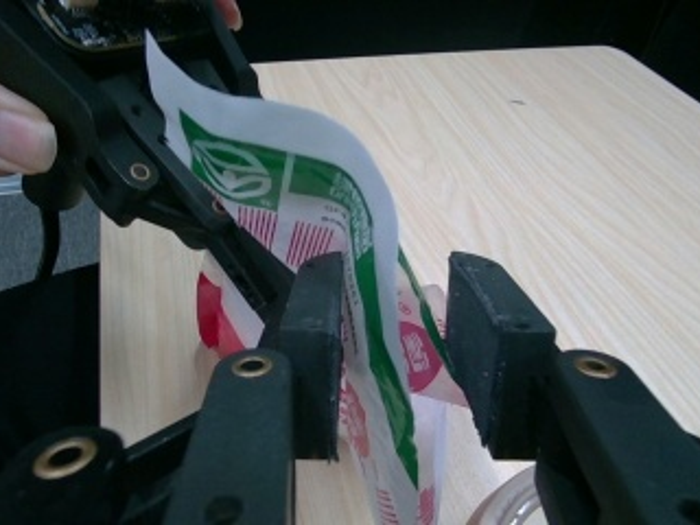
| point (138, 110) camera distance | 5.0 inches |
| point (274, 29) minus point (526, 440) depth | 41.0 inches |
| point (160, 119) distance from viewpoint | 5.1 inches |
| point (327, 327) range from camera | 2.9 inches |
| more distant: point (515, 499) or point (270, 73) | point (270, 73) |
